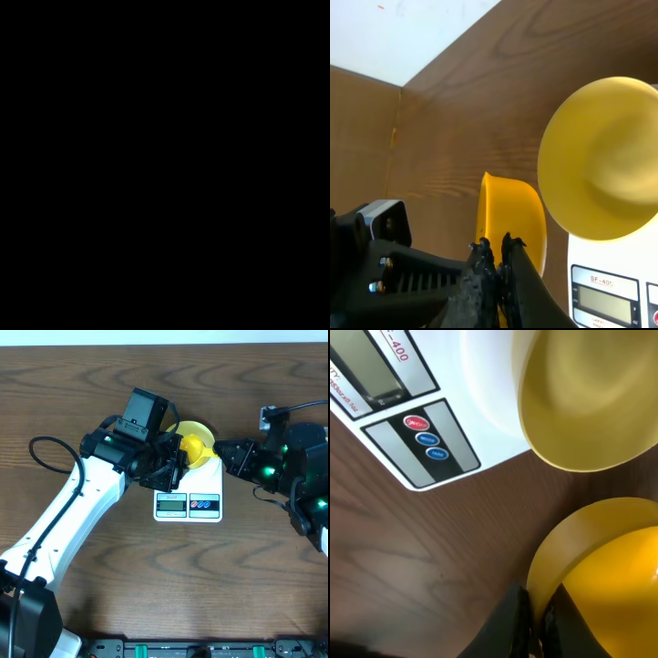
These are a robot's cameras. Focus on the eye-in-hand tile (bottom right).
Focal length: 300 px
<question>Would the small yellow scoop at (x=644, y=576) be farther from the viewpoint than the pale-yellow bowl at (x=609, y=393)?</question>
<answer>No</answer>
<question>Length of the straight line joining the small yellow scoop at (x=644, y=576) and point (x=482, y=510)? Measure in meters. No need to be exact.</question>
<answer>0.22</answer>
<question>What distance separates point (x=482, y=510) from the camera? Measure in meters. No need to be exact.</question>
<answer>0.32</answer>
